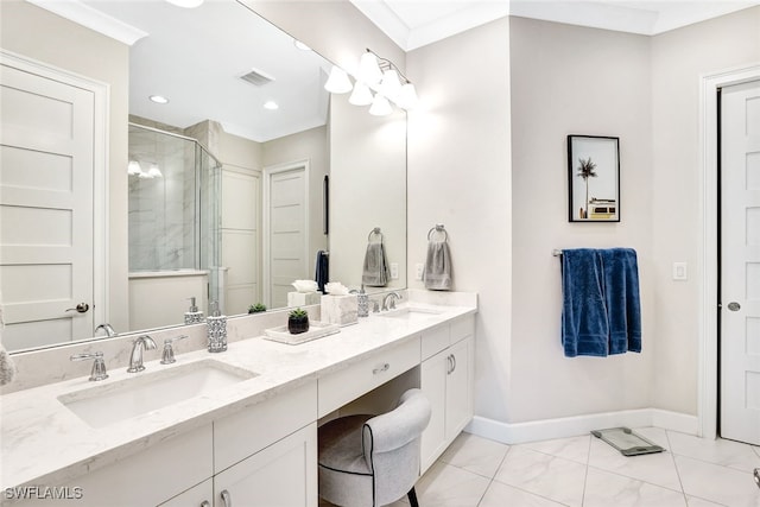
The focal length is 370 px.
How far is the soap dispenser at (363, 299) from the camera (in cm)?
218.1
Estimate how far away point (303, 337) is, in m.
1.609
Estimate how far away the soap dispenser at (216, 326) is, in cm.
140.3
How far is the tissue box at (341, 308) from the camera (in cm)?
190.4
